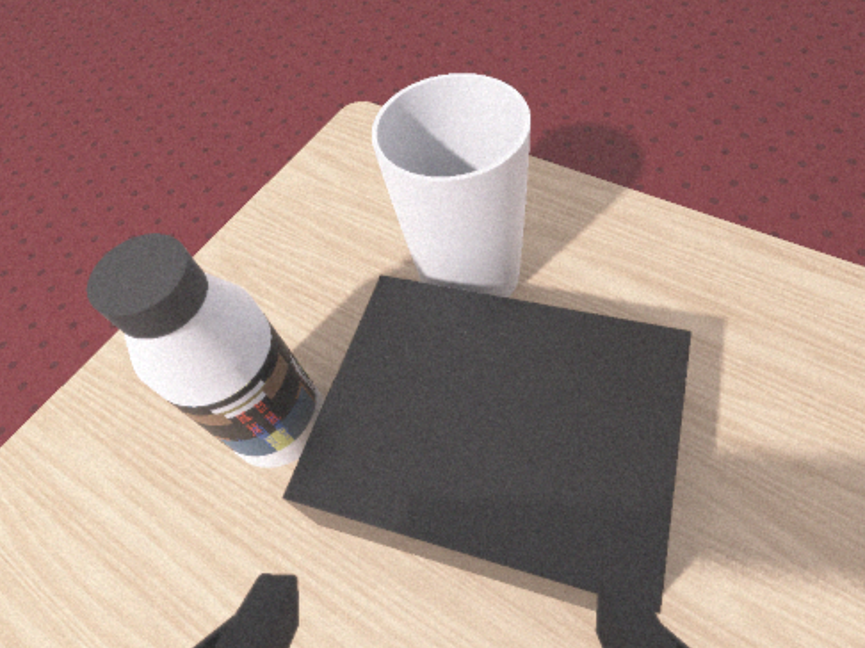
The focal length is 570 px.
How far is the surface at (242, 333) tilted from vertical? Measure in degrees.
23 deg
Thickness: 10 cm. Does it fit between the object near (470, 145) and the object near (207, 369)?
no
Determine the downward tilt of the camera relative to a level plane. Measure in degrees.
57 deg
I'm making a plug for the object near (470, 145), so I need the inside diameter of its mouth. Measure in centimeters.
6 cm
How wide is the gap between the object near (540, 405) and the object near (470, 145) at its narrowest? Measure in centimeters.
1 cm
